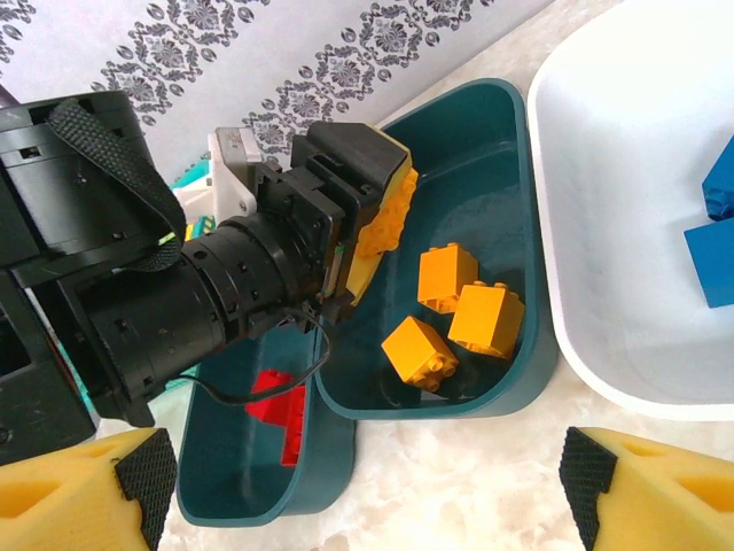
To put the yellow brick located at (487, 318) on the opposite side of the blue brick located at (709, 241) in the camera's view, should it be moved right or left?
Right
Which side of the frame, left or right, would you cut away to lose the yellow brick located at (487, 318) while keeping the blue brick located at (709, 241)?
Left
